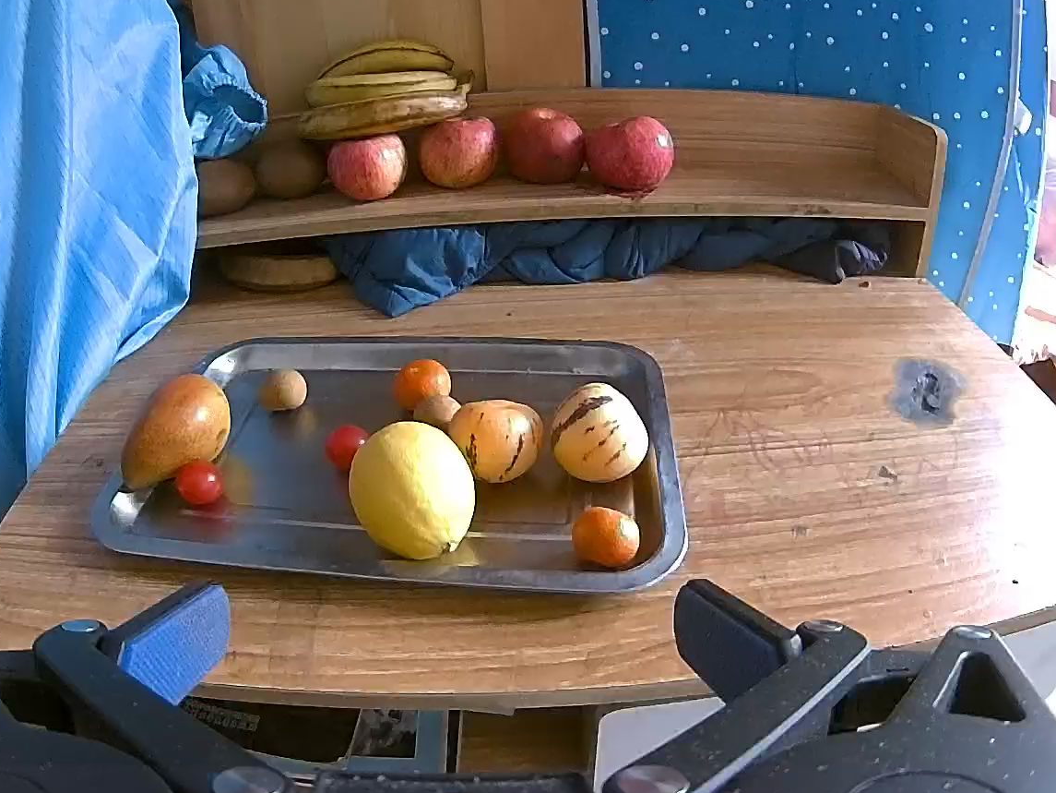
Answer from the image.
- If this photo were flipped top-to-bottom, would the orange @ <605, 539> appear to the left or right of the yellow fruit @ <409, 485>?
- Right
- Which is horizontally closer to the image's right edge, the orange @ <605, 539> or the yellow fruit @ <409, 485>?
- The orange
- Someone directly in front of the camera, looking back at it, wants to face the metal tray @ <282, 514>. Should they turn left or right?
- Right
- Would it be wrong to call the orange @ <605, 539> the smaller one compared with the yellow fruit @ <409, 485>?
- No
